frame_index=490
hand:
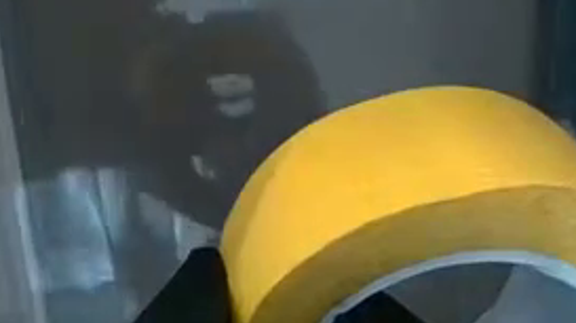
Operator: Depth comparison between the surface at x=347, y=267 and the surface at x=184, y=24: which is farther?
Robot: The surface at x=184, y=24 sits farther back.
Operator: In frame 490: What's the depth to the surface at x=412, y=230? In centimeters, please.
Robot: 7.5 centimeters or so.
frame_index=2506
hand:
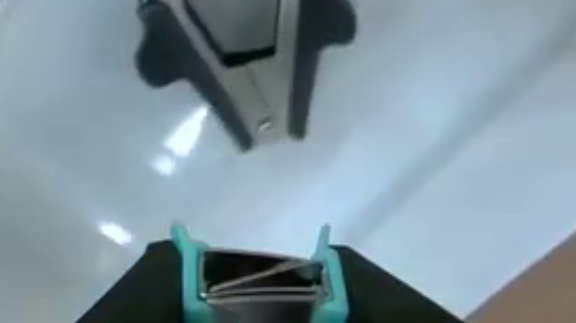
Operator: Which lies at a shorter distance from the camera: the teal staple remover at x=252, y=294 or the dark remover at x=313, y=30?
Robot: Closer: the teal staple remover
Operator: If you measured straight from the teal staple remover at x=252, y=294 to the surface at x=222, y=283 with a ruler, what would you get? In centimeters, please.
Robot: Looks like 0.4 centimeters.
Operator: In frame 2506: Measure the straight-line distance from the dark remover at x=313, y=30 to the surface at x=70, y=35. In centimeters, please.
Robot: I'd say 6.6 centimeters.
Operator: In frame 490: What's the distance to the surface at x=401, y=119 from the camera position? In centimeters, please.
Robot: It's roughly 8.6 centimeters from the lens.
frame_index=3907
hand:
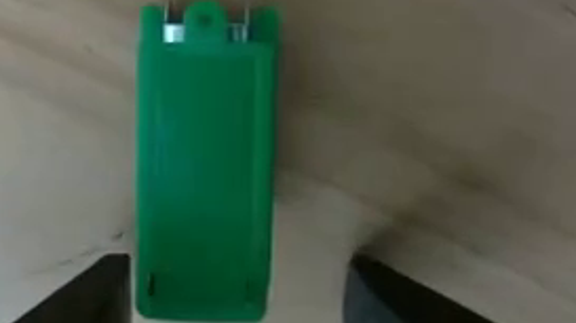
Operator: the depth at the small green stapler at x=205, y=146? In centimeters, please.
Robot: About 8.3 centimeters from the camera.
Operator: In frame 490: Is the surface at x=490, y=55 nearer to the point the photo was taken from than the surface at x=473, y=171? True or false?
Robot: False.
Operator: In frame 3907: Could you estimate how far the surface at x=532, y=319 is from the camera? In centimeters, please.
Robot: 11.2 centimeters, roughly.
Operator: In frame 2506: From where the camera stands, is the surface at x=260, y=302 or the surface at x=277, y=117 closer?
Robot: The surface at x=260, y=302 is closer to the camera.
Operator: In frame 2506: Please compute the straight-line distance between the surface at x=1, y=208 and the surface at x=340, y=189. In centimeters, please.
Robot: Looks like 10.2 centimeters.
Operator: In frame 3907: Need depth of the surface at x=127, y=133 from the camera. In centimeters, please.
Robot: The depth is 9.8 centimeters.
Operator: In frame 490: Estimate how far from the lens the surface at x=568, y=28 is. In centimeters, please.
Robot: Estimated at 17.7 centimeters.
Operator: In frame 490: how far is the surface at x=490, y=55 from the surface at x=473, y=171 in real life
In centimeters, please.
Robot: Approximately 10.1 centimeters.
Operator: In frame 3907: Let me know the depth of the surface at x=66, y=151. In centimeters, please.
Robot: Roughly 10.0 centimeters.
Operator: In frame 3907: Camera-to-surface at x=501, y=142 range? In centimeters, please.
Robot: The surface at x=501, y=142 sits about 9.9 centimeters away.
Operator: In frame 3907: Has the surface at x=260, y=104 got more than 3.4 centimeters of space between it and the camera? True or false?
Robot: True.
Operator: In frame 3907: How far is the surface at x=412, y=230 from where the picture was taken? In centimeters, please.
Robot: Estimated at 10.5 centimeters.
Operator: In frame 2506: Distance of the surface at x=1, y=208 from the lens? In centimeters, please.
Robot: 19.4 centimeters.
